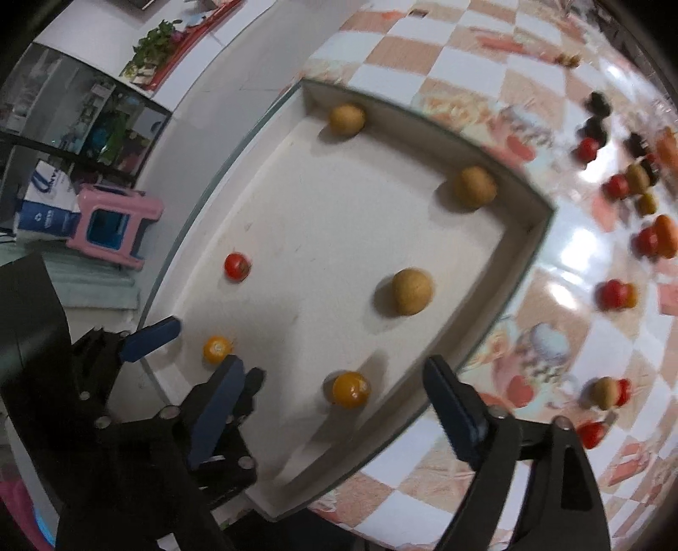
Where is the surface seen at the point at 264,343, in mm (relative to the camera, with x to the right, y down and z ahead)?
(-51, 40, 186)

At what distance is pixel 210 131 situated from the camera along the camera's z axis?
1.014 m

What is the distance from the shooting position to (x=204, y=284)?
0.693ft

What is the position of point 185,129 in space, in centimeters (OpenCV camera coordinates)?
(-82.7, -89.6, 108.4)

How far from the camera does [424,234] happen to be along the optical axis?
0.159 metres

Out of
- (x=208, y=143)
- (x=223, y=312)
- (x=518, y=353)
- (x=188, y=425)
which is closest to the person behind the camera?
(x=188, y=425)

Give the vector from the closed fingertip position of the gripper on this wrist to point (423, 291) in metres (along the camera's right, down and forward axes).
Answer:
(0.047, -0.035, 0.005)

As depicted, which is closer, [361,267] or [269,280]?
[361,267]

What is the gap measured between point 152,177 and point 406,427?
1.655m

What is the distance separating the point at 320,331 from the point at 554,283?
0.169 m

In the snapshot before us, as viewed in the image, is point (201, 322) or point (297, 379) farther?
point (201, 322)

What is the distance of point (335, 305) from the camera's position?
0.565 ft

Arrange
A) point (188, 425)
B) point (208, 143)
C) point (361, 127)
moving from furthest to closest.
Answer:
point (208, 143), point (361, 127), point (188, 425)

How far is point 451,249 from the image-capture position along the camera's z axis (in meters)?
0.153

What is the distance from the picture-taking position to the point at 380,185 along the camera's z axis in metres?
0.170

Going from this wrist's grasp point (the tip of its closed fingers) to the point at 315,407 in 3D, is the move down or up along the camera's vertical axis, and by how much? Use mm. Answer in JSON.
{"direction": "down", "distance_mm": 47}

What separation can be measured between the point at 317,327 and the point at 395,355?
0.055 m

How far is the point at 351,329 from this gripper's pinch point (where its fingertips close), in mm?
41

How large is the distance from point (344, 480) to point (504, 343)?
134mm

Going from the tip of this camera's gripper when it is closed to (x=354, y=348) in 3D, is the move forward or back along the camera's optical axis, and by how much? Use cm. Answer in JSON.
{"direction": "forward", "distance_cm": 3.7}

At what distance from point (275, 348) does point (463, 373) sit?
13.2 cm

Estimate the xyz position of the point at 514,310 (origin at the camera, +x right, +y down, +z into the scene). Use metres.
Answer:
(0.119, 0.014, 0.140)

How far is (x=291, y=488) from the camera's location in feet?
0.557

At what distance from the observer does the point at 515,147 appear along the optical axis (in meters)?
0.141

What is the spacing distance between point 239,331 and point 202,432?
0.131 metres

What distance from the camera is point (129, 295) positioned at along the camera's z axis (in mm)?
1057
